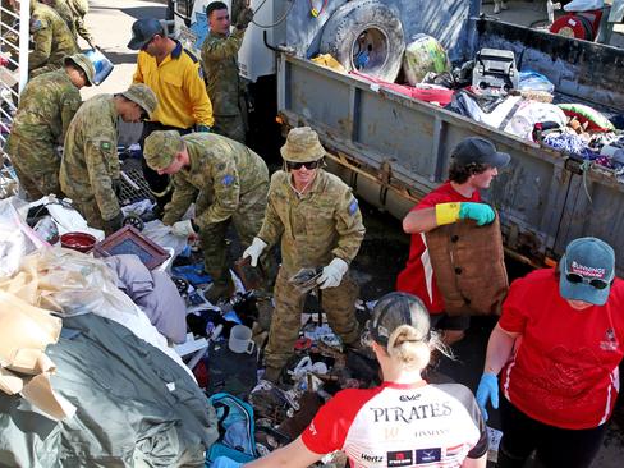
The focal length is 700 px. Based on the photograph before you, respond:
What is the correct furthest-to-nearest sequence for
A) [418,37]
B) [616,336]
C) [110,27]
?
[110,27] > [418,37] > [616,336]

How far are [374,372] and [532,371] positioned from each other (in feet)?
3.52

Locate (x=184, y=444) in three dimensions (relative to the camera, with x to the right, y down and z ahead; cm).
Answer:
(-50, 83, 275)

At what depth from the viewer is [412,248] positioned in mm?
3823

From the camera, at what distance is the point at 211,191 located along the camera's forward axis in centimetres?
486

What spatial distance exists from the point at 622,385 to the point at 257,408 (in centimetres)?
232

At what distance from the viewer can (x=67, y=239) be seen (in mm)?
4288

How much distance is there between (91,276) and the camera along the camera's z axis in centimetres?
333

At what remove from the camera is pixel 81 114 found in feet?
16.2

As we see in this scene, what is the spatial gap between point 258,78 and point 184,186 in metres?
2.07

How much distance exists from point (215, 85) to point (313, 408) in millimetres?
3658

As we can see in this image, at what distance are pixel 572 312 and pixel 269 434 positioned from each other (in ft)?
5.95

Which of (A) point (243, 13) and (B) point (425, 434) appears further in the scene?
(A) point (243, 13)

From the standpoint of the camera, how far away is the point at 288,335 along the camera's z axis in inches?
168

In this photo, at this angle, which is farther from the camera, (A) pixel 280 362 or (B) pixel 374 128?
(B) pixel 374 128

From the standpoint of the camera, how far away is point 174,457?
2698 mm

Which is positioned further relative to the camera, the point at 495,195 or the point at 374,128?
the point at 374,128

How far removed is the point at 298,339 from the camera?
185 inches

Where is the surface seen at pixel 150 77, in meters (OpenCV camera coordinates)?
(-1.37, -1.32, 5.88)

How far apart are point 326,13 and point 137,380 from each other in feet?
14.6

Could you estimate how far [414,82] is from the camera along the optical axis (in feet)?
22.4

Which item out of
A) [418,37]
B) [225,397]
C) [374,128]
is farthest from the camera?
[418,37]

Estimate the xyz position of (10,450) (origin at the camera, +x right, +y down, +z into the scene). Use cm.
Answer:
(-97, 70, 225)
